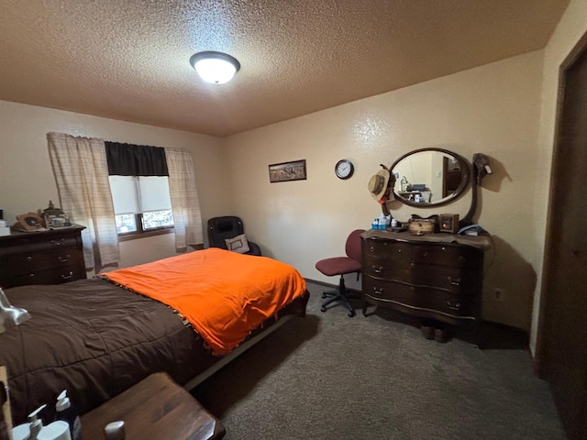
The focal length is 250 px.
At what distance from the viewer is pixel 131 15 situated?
139 cm

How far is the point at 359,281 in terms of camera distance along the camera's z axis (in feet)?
10.6

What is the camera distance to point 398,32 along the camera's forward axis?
5.41 ft

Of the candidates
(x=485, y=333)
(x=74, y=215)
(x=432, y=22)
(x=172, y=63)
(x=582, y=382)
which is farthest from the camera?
(x=74, y=215)

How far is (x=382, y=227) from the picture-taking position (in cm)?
269

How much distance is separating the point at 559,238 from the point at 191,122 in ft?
12.9

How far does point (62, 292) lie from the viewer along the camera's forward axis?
185 centimetres

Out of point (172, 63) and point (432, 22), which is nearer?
point (432, 22)

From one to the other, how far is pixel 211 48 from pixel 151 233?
2.70 meters

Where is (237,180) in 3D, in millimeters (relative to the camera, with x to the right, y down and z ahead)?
(-1015, -718, 4418)

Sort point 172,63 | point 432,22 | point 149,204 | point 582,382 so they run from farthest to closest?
1. point 149,204
2. point 172,63
3. point 432,22
4. point 582,382

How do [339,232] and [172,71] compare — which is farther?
[339,232]

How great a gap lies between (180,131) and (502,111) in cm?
397

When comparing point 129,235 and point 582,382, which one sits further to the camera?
point 129,235

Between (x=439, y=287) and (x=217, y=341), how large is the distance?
1.83m

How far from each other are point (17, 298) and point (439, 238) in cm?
317

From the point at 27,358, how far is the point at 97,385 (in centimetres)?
31

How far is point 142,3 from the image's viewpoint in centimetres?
131

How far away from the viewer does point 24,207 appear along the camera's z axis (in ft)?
8.55

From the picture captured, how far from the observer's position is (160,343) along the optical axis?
139cm

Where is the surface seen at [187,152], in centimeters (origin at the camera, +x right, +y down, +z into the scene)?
(-166, -106, 384)

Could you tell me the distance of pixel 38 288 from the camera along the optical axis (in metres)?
1.85

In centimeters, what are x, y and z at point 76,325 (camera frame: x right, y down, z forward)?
(-121, 59, 137)
